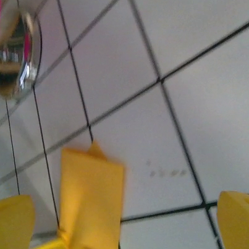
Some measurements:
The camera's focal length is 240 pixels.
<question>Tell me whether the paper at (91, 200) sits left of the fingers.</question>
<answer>yes</answer>
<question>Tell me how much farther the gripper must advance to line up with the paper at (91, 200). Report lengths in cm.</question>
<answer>12.2 cm or so.</answer>
